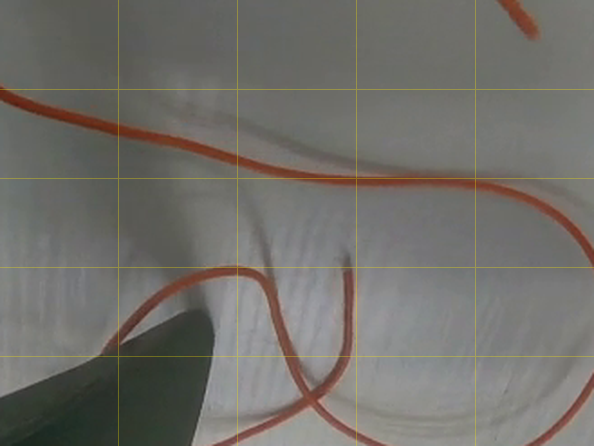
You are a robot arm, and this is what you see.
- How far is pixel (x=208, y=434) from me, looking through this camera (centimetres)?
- 17.3 centimetres
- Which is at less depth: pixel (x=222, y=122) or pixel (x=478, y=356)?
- pixel (x=222, y=122)
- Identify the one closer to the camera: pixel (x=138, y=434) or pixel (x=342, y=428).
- pixel (x=138, y=434)
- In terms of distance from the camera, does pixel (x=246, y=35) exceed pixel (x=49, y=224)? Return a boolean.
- false
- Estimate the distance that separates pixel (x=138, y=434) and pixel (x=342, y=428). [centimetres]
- 6.8 centimetres
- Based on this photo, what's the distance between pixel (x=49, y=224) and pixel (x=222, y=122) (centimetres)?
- 4.0 centimetres
